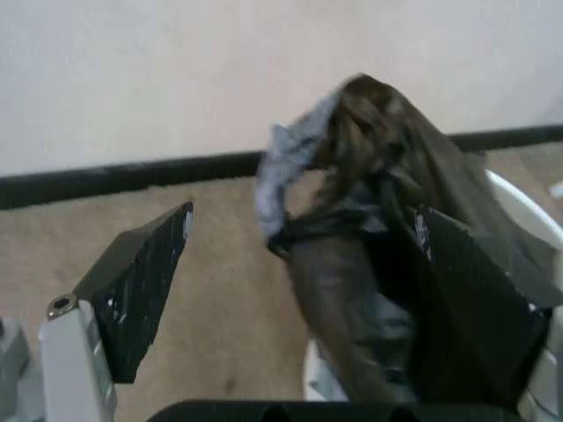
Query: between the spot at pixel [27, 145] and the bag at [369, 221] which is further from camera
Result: spot at pixel [27, 145]
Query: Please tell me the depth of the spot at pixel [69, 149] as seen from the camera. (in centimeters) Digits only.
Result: 47.2
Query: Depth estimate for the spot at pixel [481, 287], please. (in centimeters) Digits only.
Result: 8.9
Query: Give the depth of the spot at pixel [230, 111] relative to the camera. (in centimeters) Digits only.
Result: 51.4
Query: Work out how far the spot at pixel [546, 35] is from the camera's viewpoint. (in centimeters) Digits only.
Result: 59.4
